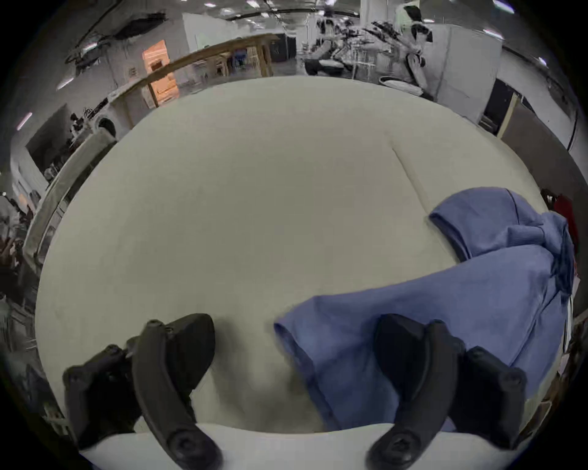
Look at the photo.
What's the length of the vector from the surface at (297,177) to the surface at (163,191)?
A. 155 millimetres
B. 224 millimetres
A
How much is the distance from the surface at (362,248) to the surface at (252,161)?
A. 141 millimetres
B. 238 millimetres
A
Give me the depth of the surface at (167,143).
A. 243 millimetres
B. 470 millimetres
A
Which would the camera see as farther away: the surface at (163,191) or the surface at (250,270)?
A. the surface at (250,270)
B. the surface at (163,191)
B
